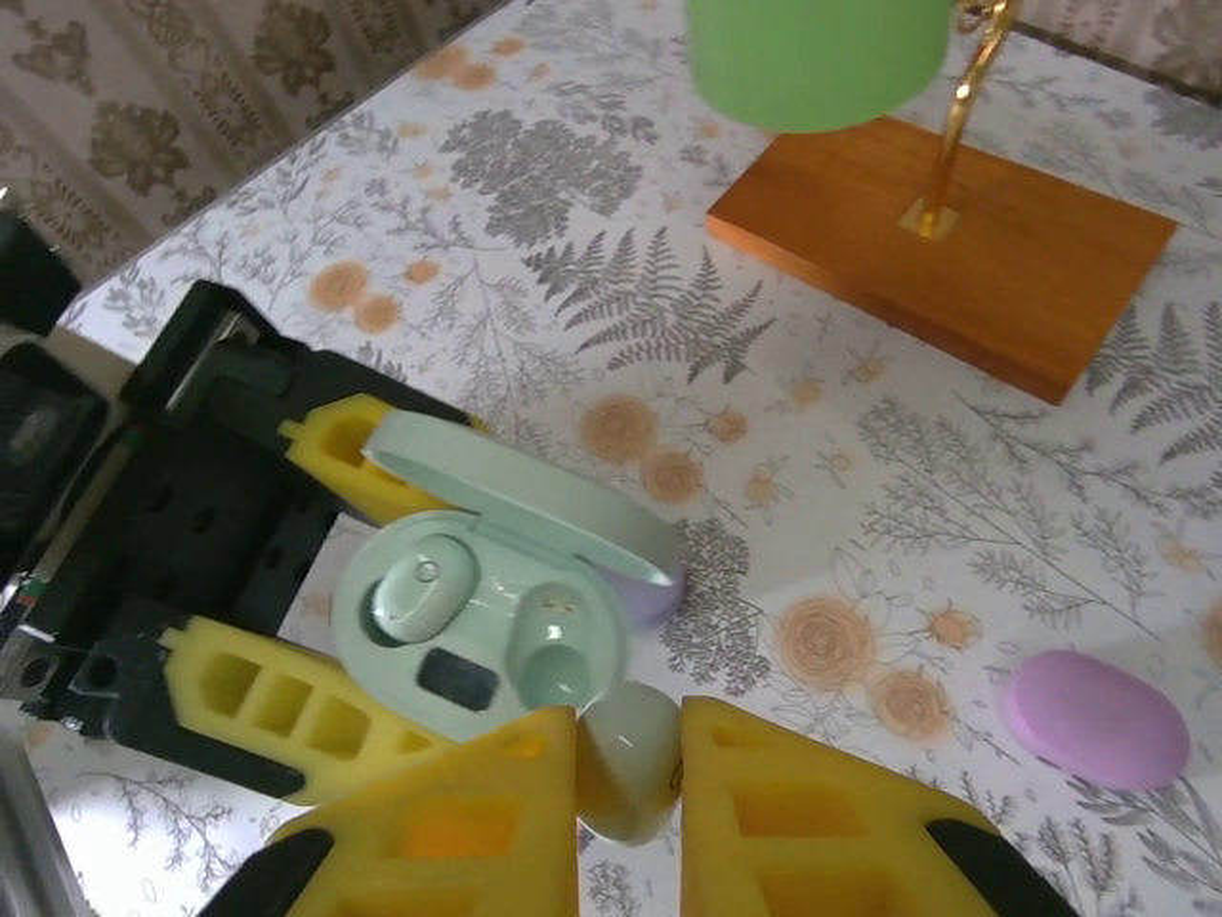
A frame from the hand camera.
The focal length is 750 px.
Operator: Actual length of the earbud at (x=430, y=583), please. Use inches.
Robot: 0.9 in
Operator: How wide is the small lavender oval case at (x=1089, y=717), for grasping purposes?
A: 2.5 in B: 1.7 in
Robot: B
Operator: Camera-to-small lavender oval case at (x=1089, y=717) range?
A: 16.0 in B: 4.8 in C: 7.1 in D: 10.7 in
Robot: D
